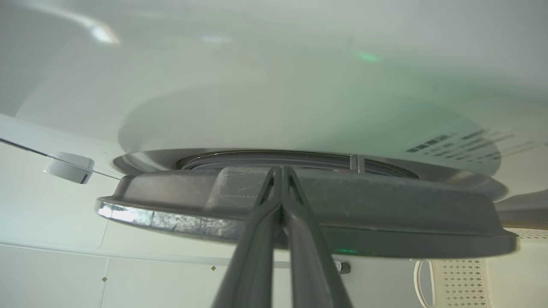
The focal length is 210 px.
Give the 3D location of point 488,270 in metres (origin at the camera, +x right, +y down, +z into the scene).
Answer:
(0.428, 0.201, 0.395)

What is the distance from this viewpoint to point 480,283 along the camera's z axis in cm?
40.4

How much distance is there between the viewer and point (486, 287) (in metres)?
0.391

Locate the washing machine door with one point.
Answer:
(385, 205)

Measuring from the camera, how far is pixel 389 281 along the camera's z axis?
0.634 metres

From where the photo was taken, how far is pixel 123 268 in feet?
3.368

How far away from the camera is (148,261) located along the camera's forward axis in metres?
1.062

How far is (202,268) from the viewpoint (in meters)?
1.153

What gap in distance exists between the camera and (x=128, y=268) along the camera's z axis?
1038mm

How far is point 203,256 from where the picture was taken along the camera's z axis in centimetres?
113.7
